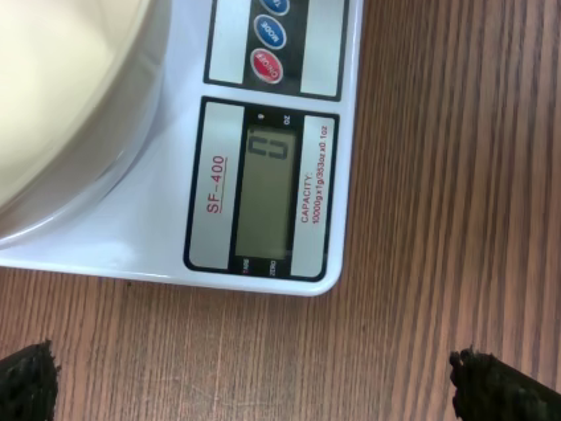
- The scale at column 265, row 191 is how far from the camera?
- roughly 16.7 cm
- Which is nearer to the camera, would you say: the spot at pixel column 519, row 27 or the spot at pixel column 192, row 16?
- the spot at pixel column 192, row 16
- Estimate the distance that separates the spot at pixel column 7, row 77 and the spot at pixel column 490, row 303.
- roughly 21.6 cm
